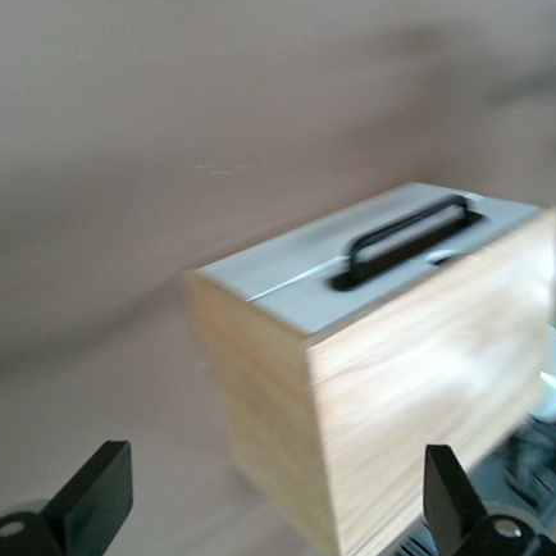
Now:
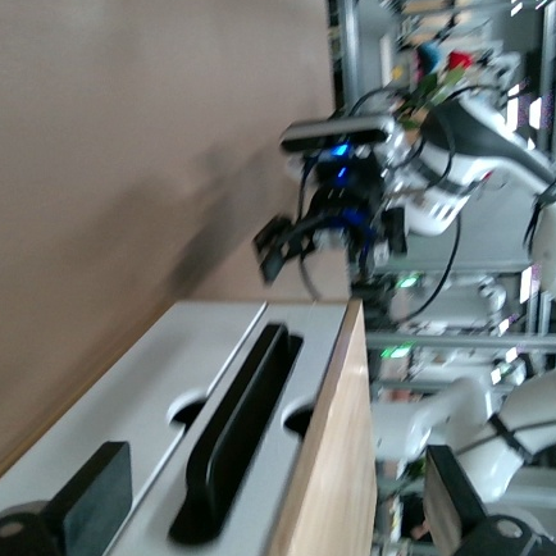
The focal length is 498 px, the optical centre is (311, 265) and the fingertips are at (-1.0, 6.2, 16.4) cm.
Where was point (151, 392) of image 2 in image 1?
[357, 226]
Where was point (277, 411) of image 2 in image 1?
[427, 251]
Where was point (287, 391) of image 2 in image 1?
[443, 242]
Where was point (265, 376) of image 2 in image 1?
[438, 232]
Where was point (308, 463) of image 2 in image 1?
[426, 277]
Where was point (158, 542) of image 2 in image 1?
[322, 283]
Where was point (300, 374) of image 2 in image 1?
[461, 236]
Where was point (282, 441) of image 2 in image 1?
[420, 265]
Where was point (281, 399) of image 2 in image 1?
[435, 245]
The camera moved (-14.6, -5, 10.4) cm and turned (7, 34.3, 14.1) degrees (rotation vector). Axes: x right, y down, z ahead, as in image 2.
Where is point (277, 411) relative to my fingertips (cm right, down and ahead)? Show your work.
Match in image 1: (427, 251)
Lens distortion: small
Without the rotation = (427, 251) rotated by (-7, -34.3, -14.1) degrees = (121, 324)
Shift in x = 121 - 277 = -156 px
Pixels from centre = 121 - 311 = -190 px
Depth = (focal length * move right - pixels from centre * move ahead) / shift = (498 * (-14.6) - (-190) * 10.4) / (-156) = (-7270.8 - (-1976)) / (-156) = -5294.8 / (-156) = 33.9 cm
Right of the camera = (x - centre x) * depth / focal length = (277 - 311) * 33.9 / 498 = -2.3 cm
Down from the camera = (y - centre y) * depth / focal length = (411 - 265) * 33.9 / 498 = 9.9 cm
Offset = (right, down, depth) - fingertips = (-2.3, 9.9, 33.9) - (-1.0, 6.2, 16.4) = (-1.3, 3.7, 17.5) cm
Would closing now pinch that exact spot? no
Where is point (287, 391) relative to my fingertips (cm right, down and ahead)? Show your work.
Match in image 1: (443, 242)
Lens distortion: small
Without the rotation = (443, 242) rotated by (-7, -34.3, -14.1) degrees = (136, 310)
Shift in x = 136 - 287 = -151 px
Pixels from centre = 136 - 311 = -175 px
Depth = (focal length * move right - pixels from centre * move ahead) / shift = (498 * (-14.6) - (-175) * 10.4) / (-151) = (-7270.8 - (-1820)) / (-151) = -5450.8 / (-151) = 36.1 cm
Right of the camera = (x - centre x) * depth / focal length = (287 - 311) * 36.1 / 498 = -1.7 cm
Down from the camera = (y - centre y) * depth / focal length = (391 - 265) * 36.1 / 498 = 9.1 cm
Offset = (right, down, depth) - fingertips = (-1.7, 9.1, 36.1) - (-1.0, 6.2, 16.4) = (-0.7, 2.9, 19.7) cm
Would closing now pinch that exact spot? no
